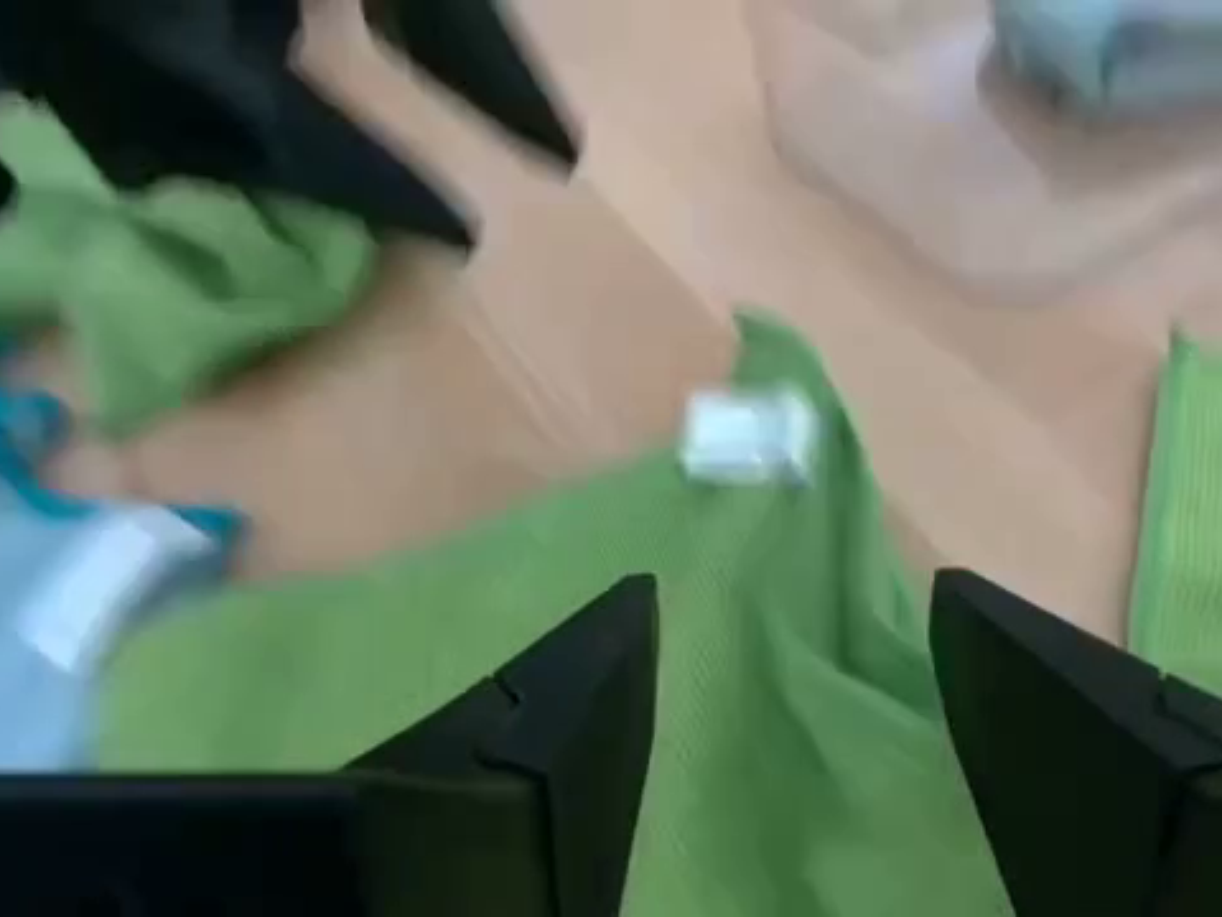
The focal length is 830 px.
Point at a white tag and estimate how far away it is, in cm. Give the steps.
Position in the image: (749, 439)
Edge pixels: (681, 435), (823, 435)
Apparent size = 823 - 681 = 142 px
Actual size: about 3.8 cm
Distance = focal length * actual size / apparent size = 830 * 3.8 / 142 = 22.2 cm
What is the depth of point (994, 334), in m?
0.25
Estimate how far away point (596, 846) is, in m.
0.07
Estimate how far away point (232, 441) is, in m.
0.27
